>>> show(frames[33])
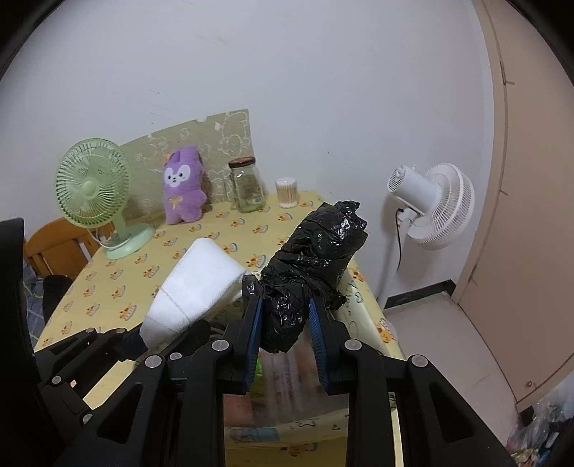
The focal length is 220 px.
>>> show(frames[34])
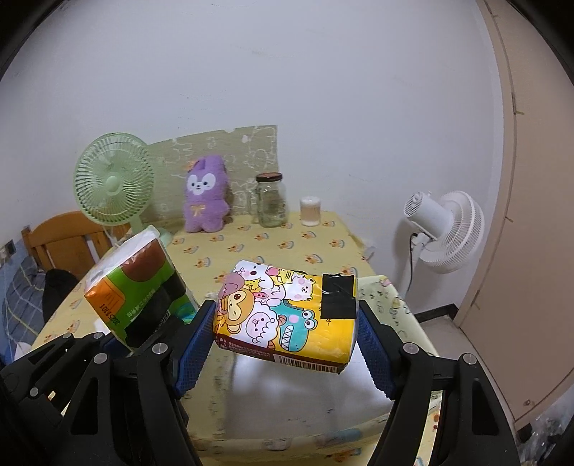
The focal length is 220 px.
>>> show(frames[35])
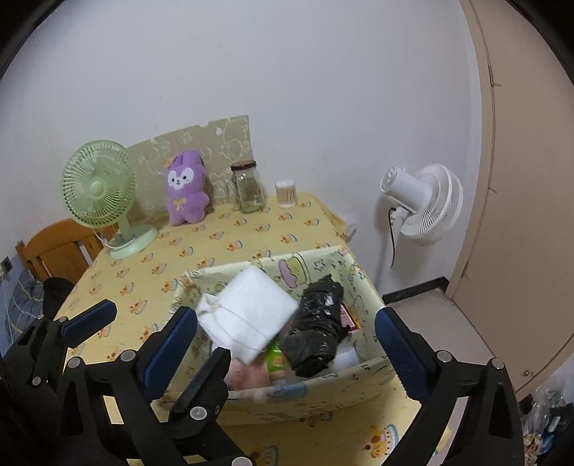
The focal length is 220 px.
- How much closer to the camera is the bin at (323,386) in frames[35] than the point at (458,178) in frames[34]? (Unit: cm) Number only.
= 54.5
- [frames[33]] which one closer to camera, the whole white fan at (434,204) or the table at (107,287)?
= table
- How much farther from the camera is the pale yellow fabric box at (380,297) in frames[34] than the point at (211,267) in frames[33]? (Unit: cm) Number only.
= 7.4
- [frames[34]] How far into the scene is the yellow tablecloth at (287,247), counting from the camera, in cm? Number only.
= 49.4
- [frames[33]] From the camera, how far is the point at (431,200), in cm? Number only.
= 53.0
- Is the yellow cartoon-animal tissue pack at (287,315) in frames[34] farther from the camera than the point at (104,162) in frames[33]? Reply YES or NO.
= NO
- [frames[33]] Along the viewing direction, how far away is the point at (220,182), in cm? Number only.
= 64.7
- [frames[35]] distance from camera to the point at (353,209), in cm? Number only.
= 79.0
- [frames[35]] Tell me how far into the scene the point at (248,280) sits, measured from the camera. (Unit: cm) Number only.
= 21.8
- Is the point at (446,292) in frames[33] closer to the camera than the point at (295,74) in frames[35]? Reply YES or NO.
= NO
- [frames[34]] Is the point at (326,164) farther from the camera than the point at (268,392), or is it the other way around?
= point at (326,164)
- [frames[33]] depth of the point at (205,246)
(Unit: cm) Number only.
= 15.9
